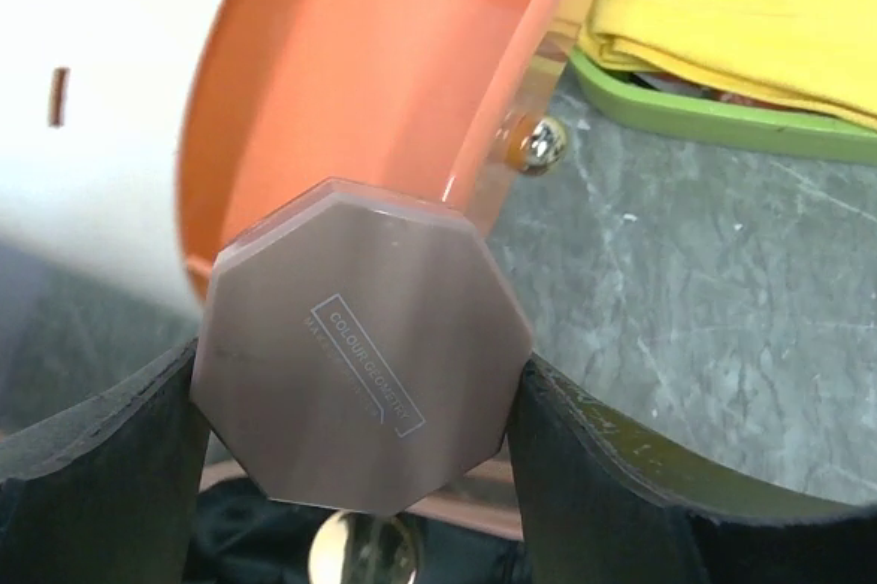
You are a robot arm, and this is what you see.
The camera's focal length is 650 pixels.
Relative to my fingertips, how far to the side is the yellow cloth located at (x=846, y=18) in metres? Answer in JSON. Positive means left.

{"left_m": -0.25}

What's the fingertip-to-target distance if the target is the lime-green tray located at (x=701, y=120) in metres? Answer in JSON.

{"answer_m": 0.32}

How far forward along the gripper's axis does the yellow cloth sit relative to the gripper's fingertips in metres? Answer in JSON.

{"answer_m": 0.24}

